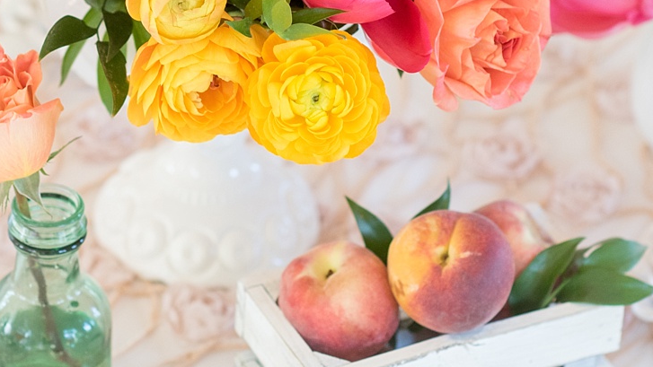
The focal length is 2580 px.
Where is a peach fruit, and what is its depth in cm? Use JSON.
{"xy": [451, 270], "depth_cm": 130.4}
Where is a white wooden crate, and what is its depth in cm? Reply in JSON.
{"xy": [415, 362], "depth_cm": 131.5}
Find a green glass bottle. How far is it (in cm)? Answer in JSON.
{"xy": [47, 338], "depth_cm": 133.1}
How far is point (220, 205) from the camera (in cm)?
148.9
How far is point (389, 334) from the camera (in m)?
1.327
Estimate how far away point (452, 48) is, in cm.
126.3
